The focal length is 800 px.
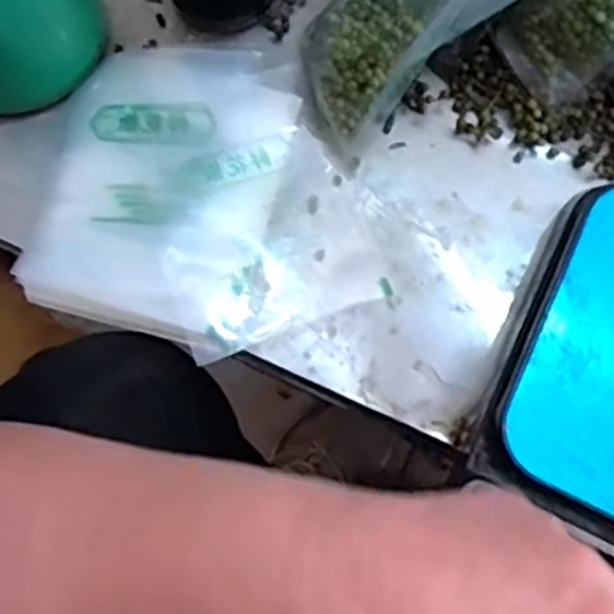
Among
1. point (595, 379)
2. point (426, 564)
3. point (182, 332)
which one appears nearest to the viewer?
point (426, 564)

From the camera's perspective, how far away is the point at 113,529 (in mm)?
274

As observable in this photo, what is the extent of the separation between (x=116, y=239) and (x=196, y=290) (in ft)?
0.18

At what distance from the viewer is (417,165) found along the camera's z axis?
43.7cm

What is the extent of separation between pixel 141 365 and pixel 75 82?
18.4cm

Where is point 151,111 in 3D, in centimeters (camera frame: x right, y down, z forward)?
(-8.6, -10.8, 43.3)

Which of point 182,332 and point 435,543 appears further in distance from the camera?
point 182,332

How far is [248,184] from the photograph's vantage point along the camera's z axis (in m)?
0.42

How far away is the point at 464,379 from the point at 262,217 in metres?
0.13

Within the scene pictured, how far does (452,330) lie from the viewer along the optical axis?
41.2cm

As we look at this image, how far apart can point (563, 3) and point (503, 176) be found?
3.74 inches

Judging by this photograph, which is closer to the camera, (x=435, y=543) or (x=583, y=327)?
(x=435, y=543)

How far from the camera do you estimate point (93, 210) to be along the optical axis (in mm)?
423

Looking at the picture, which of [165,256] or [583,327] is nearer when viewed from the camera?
[583,327]

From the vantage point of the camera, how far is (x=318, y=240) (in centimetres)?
43.2

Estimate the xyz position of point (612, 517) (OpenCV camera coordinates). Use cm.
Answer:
(12.8, 8.7, 34.6)

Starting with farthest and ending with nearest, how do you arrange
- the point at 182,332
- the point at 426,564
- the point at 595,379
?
the point at 182,332, the point at 595,379, the point at 426,564

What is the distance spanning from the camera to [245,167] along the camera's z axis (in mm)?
421

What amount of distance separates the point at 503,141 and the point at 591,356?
0.14 metres

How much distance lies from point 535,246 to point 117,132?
0.23 m

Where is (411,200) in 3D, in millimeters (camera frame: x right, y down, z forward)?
(57, -59, 435)

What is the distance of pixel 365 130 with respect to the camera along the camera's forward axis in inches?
17.12

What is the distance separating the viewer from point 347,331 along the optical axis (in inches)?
16.52
